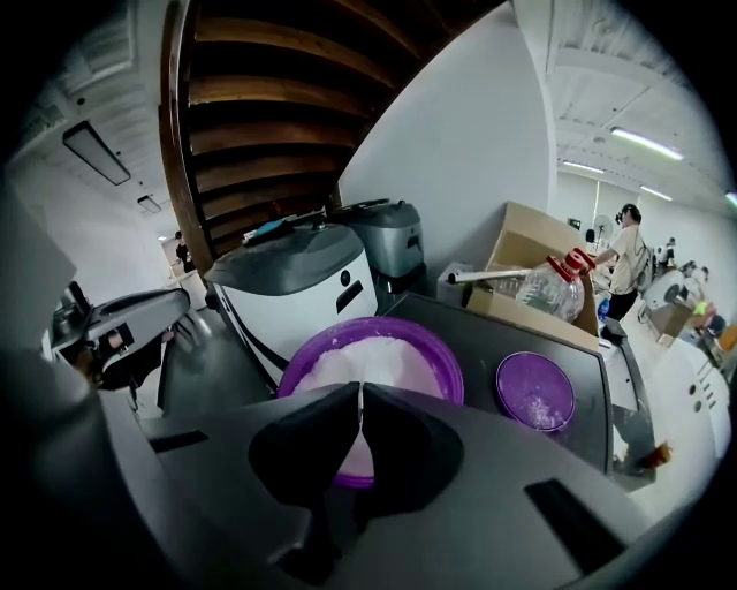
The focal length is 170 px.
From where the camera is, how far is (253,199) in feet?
3.667

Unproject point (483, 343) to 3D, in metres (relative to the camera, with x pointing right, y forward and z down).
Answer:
(0.260, 0.333, 0.098)

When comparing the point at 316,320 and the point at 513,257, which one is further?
the point at 513,257

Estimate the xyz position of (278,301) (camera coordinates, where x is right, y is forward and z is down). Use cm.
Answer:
(-21.9, 41.3, 0.5)

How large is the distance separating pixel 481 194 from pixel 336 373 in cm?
130.7

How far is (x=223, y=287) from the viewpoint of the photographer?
44.7cm

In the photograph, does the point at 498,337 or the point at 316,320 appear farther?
the point at 316,320

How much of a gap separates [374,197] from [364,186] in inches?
5.81

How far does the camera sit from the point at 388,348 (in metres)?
0.204

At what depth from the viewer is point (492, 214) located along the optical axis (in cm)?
92.3

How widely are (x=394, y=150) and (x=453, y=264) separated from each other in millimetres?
948

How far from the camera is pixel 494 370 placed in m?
0.274

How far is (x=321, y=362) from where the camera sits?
0.197 metres

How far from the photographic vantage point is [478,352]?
0.319m

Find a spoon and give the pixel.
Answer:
(361, 406)

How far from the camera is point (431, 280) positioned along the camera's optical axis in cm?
143.8

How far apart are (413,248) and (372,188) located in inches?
29.06

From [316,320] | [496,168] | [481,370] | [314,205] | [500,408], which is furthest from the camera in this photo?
[314,205]
